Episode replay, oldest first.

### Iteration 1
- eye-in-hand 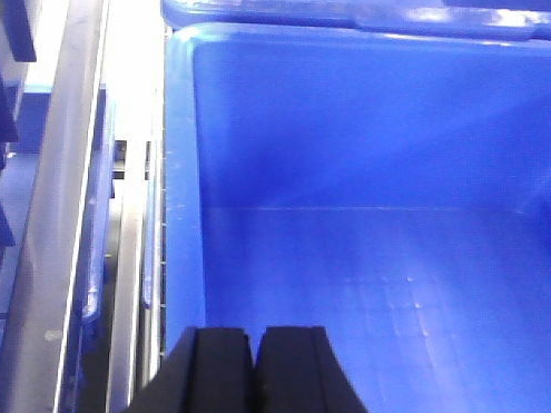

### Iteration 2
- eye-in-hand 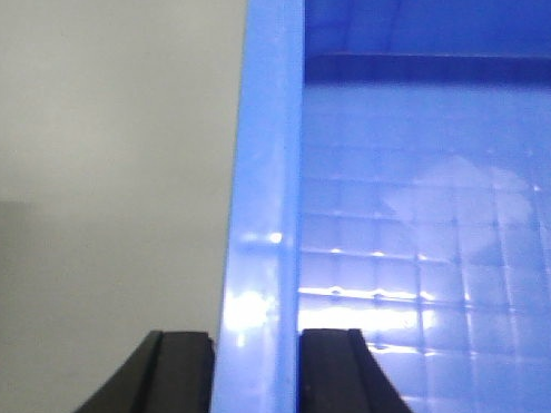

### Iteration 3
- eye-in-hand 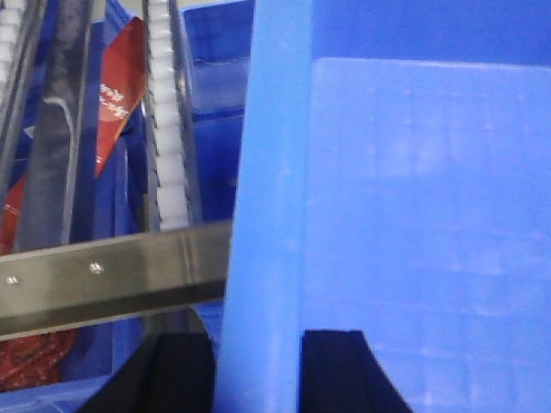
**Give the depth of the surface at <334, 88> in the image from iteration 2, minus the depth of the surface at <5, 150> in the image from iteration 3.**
19.3 centimeters

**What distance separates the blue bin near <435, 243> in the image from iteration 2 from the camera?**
about 33.1 centimeters

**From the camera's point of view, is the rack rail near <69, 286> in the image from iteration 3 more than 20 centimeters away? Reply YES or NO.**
YES

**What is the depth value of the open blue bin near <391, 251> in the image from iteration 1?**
about 45.5 centimeters

